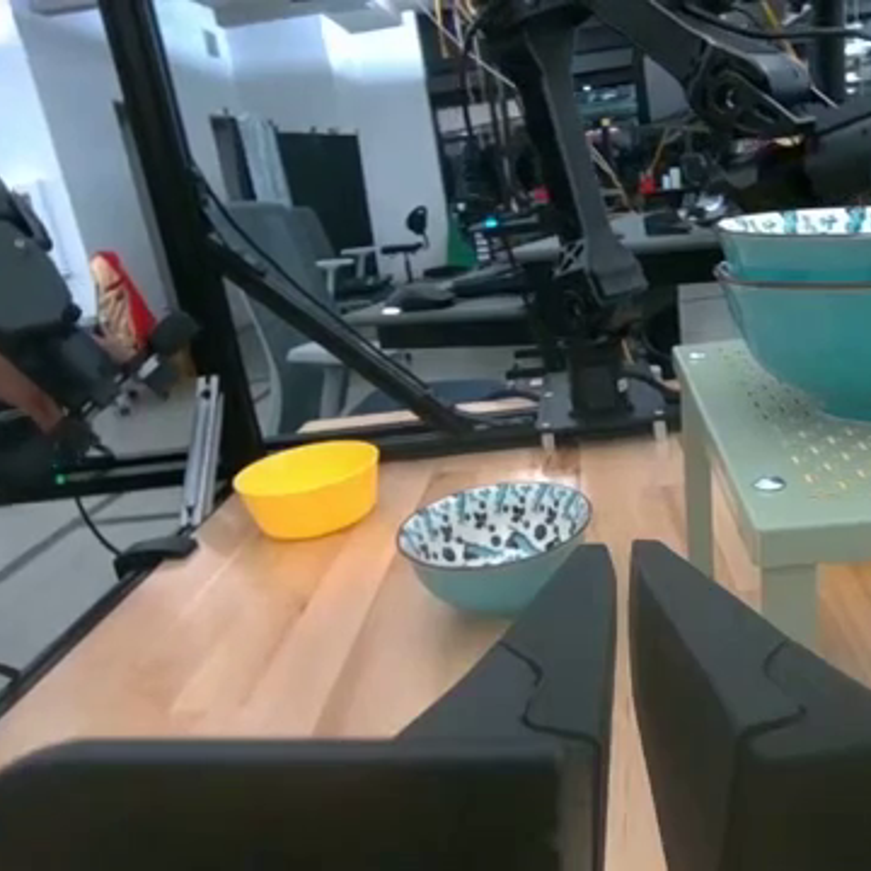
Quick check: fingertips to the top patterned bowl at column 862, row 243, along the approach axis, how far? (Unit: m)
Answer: about 0.140 metres
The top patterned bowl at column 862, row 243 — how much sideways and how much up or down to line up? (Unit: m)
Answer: right 0.081 metres, up 0.029 metres
